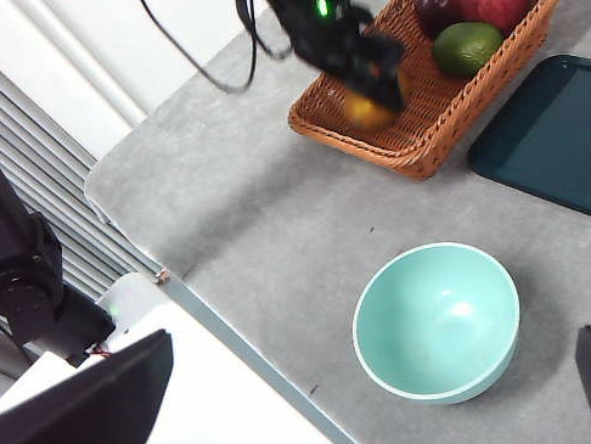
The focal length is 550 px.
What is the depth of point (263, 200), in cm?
61.3
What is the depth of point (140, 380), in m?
0.107
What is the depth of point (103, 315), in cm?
57.0
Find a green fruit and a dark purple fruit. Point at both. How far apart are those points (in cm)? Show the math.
Green fruit: at (466, 44), depth ≈ 54.3 cm
Dark purple fruit: at (435, 1), depth ≈ 59.6 cm
Offset in the image plane ≈ 6.7 cm
Depth offset = 59.6 - 54.3 = 5.3 cm
Total distance = √(offset in the image plane² + depth offset²) = √(6.7² + 5.3²) = 8.5 cm
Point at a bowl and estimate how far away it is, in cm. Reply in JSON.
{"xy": [435, 316], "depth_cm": 43.1}
